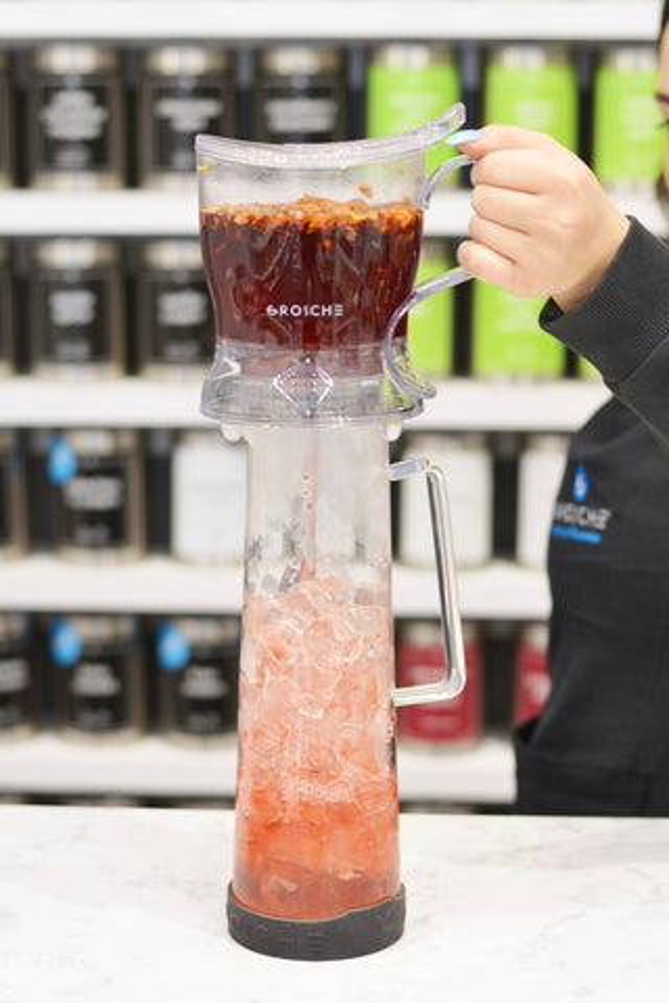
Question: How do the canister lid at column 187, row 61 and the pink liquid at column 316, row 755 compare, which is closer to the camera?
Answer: The pink liquid

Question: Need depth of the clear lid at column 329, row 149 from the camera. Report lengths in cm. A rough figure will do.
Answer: 108 centimeters

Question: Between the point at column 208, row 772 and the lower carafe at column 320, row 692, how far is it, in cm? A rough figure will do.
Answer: 116 centimeters

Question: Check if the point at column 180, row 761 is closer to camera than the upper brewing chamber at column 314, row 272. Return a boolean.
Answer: False

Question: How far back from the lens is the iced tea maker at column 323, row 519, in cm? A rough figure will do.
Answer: 114 centimeters

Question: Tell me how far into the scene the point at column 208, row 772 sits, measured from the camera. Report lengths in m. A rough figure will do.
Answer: 2.27 meters

